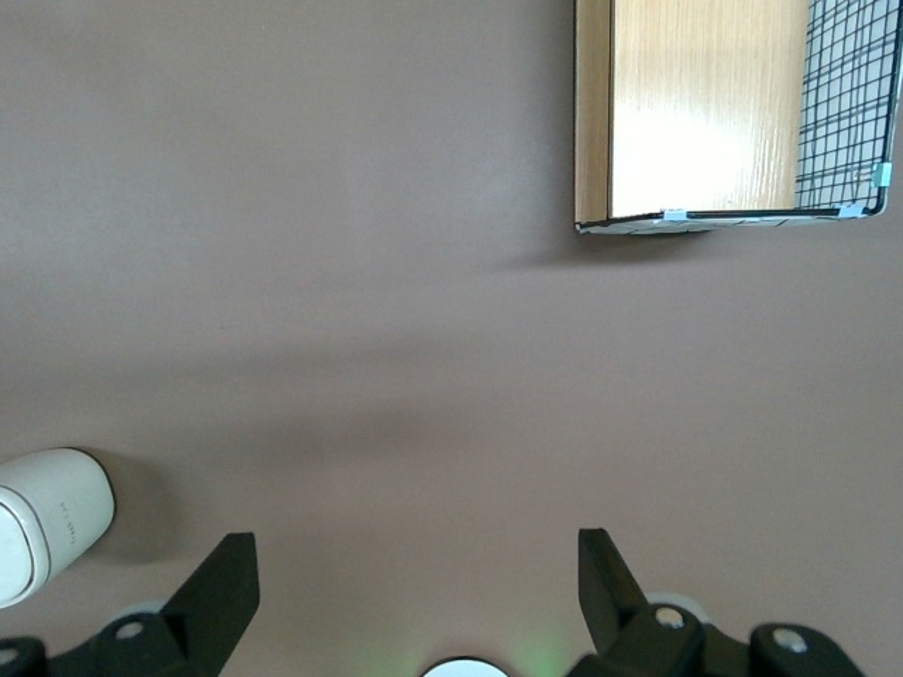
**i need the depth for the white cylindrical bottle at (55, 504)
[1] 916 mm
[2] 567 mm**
[2]

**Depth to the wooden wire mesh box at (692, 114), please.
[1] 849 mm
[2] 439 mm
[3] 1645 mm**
[2]

